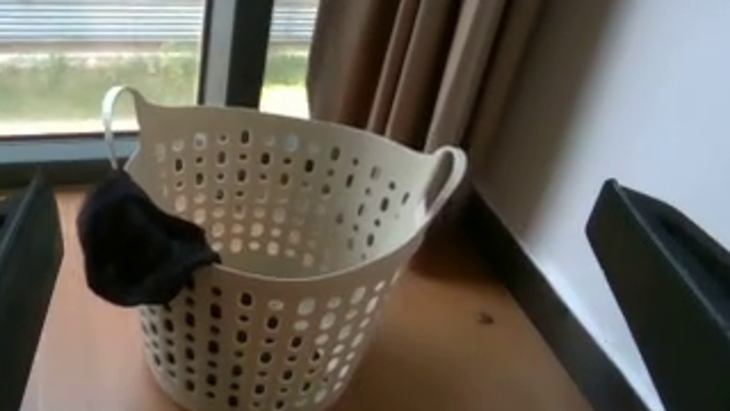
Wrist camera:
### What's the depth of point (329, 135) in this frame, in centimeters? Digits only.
110.2

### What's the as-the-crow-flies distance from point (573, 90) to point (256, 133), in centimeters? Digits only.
52.0

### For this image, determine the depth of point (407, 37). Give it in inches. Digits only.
48.5

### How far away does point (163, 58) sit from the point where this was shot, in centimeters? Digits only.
137.2

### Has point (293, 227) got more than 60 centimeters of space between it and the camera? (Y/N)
Y

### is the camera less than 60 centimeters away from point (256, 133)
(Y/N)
N

